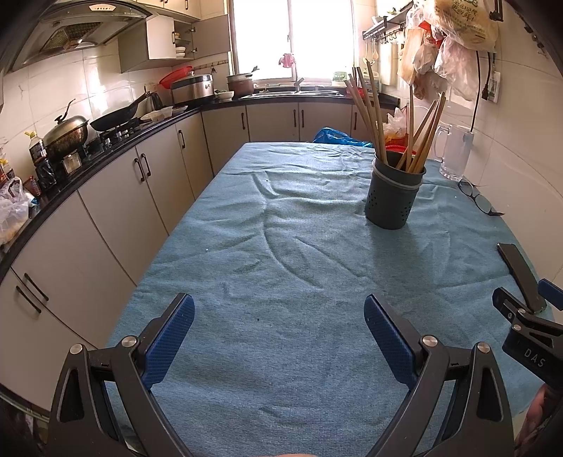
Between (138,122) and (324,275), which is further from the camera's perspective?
(138,122)

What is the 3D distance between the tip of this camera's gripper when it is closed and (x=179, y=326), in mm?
64

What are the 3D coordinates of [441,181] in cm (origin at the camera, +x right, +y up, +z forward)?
(41.0, 13.4, 42.5)

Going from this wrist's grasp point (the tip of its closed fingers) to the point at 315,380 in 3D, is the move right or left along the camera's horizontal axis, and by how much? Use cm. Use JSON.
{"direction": "right", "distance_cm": 3.1}

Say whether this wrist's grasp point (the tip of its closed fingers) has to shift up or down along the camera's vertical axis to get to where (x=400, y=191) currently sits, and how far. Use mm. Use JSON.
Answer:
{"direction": "up", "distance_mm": 93}

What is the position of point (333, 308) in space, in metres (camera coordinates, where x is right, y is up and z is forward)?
(0.056, -0.078, 0.212)

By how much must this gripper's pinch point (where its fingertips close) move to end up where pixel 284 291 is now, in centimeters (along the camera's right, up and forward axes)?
(0.5, -2.8, 10.2)

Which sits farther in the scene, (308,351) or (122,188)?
(122,188)

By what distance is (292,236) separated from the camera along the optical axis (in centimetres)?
30.0

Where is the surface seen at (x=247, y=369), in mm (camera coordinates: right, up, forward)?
(-29, -121, 164)

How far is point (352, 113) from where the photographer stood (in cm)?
125.3

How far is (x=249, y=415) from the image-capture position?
13.0cm

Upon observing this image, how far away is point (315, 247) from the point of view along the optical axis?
0.926 feet

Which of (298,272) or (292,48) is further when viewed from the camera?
(292,48)

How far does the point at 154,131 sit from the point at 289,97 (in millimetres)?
888

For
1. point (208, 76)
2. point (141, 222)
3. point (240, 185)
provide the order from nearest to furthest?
point (240, 185) → point (141, 222) → point (208, 76)

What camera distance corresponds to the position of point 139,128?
0.97 metres

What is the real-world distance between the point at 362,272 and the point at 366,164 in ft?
1.13

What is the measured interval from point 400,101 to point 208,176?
1565 mm

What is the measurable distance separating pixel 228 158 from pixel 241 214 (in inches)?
56.54

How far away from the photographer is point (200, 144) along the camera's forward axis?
1433 millimetres

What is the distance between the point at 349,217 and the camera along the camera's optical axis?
1.075ft

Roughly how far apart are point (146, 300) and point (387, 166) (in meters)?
0.35

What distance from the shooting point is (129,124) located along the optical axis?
0.94 meters

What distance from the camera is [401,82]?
3.327 feet

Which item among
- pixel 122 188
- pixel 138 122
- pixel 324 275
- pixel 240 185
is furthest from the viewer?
pixel 138 122

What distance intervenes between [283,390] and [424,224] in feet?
1.07
